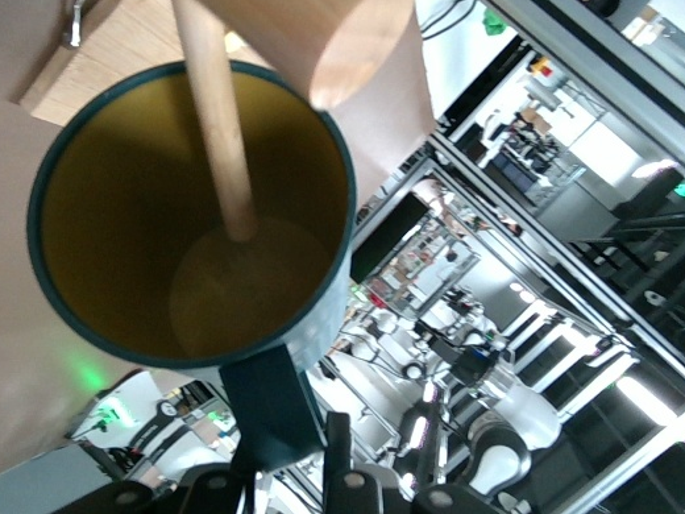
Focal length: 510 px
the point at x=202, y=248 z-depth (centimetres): 21
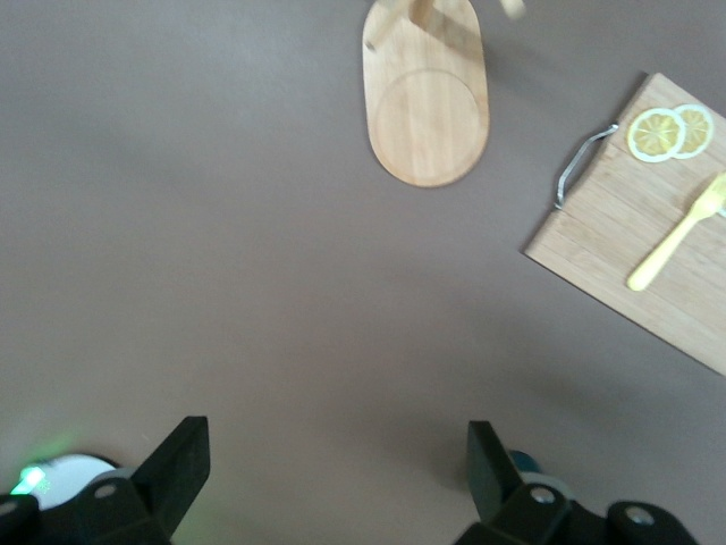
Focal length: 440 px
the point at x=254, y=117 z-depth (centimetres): 51
